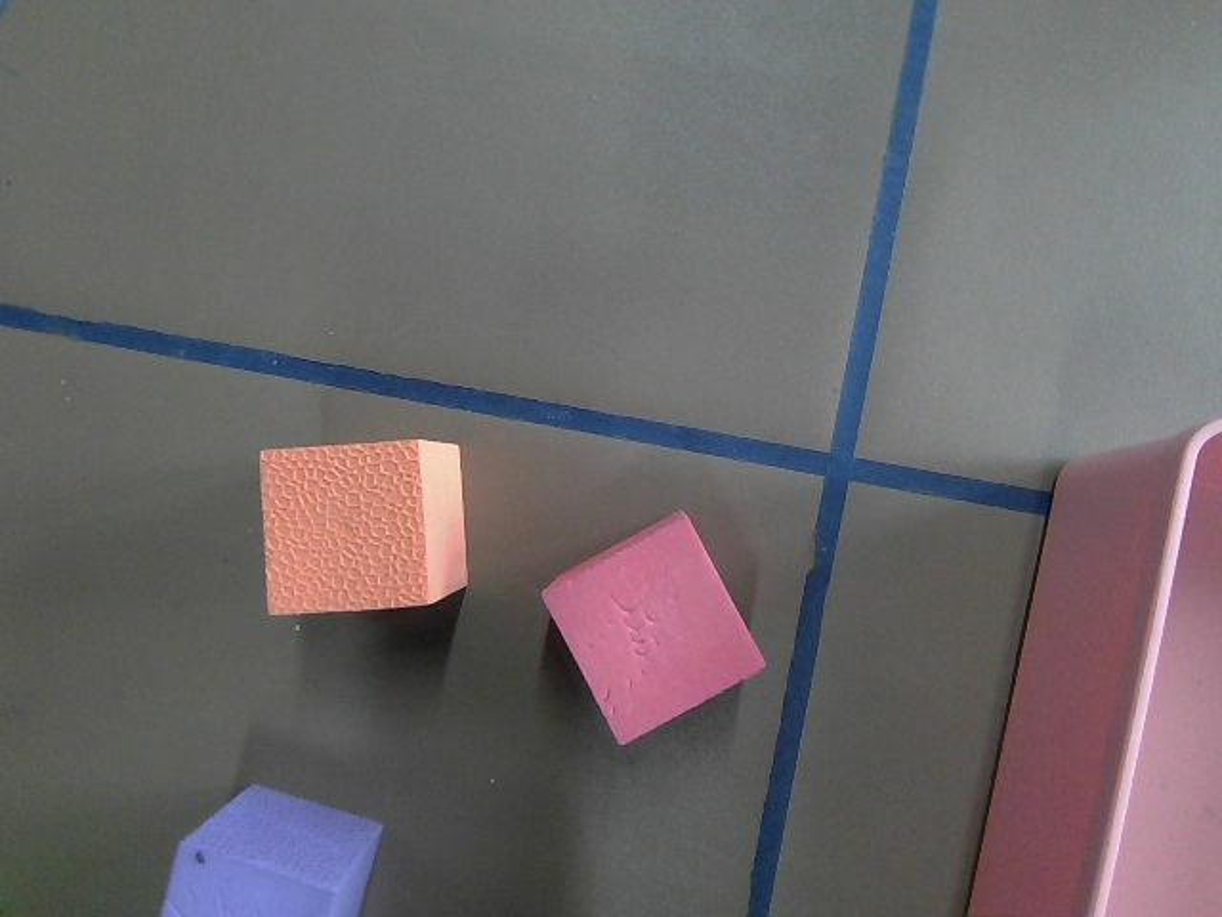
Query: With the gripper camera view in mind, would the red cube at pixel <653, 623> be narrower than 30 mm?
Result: No
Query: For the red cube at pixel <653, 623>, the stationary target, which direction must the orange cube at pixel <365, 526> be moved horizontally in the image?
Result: right
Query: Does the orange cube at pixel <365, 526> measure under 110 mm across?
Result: Yes
